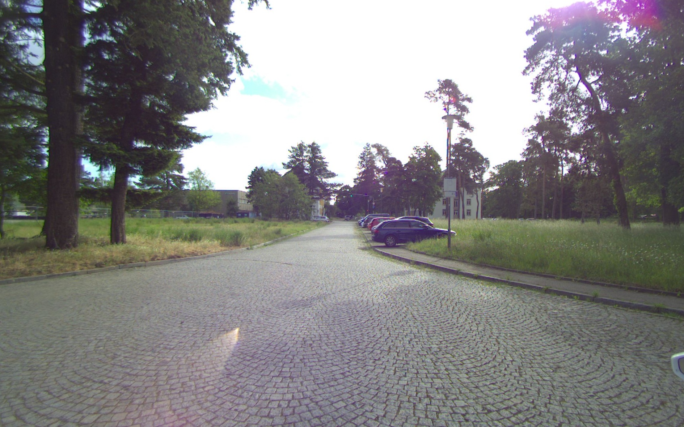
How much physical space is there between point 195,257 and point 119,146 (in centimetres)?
459

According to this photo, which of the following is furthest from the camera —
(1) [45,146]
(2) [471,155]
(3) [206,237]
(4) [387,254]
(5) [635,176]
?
(2) [471,155]

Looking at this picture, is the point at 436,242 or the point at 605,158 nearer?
the point at 436,242

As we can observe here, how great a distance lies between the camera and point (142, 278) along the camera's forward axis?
8756 millimetres

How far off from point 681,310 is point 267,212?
70245 millimetres

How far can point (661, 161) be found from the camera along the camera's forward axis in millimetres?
30039

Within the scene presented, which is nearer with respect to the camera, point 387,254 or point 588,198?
point 387,254

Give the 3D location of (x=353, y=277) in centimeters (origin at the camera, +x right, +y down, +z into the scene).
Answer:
(30, 152, 878)

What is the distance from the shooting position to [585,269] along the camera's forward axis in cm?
901

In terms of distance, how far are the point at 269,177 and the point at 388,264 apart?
66.2 meters

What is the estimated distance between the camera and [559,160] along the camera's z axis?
70.0m

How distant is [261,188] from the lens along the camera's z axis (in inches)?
2905

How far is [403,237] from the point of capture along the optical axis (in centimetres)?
1890

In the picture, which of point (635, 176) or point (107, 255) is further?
point (635, 176)

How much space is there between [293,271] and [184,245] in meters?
6.98

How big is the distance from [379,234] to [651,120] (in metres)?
13.7

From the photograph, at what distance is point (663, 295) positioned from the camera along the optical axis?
7.15 meters

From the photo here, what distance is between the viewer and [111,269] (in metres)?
10.4

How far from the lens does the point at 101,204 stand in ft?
44.0

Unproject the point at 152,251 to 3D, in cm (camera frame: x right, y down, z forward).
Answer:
(-663, 130, 1250)

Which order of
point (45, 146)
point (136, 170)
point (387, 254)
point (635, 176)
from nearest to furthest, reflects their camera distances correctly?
point (45, 146) → point (136, 170) → point (387, 254) → point (635, 176)

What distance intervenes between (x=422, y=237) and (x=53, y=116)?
564 inches

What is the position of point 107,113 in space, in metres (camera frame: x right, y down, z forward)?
(-8.19, -3.37, 12.51)
